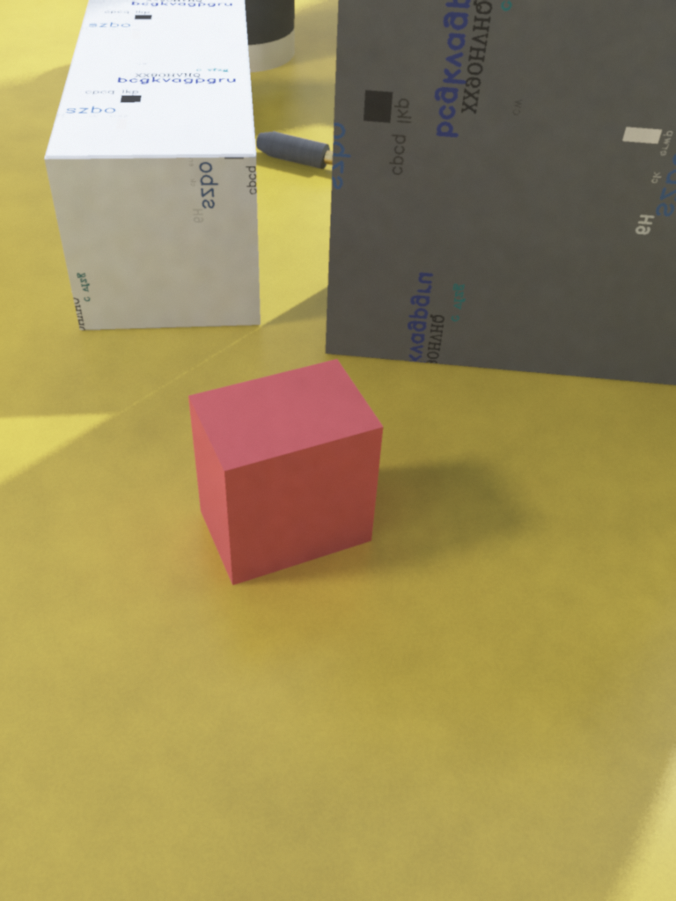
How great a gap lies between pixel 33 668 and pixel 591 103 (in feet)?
0.710

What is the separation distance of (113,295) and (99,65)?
90 millimetres

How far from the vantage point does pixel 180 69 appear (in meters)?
0.330

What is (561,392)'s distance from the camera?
1.028 ft

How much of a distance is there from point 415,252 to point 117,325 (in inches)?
4.52

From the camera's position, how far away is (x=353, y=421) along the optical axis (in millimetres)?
230

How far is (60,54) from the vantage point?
1.667 ft

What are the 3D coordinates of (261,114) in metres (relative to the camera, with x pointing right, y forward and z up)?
(-0.040, 0.463, 0.176)

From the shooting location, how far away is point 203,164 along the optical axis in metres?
0.286

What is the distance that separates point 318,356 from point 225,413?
0.098m

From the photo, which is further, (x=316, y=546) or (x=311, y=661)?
(x=316, y=546)

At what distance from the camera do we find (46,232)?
1.227 ft

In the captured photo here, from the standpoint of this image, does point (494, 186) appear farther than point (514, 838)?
Yes

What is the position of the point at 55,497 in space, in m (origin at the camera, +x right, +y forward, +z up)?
(-0.086, 0.269, -0.014)

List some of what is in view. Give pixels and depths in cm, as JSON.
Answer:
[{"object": "block", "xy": [285, 468], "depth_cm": 22.4}]

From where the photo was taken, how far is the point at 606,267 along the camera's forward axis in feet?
0.941

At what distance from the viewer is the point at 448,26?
239 millimetres
